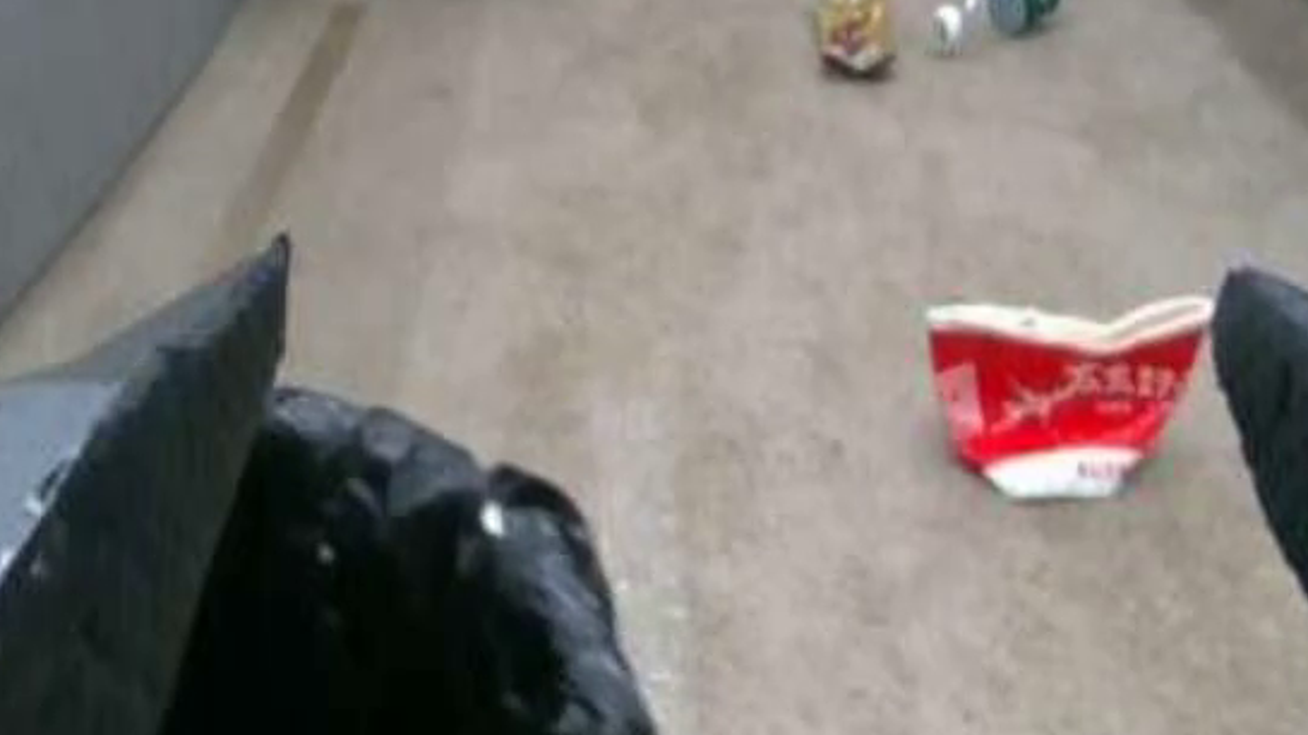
the red-and-white carton real-world length = 0.15 metres
line length the small green-labelled bottle to the red-and-white carton = 0.60 metres
far object the red-and-white carton vs the gold-brown wrapper = the gold-brown wrapper
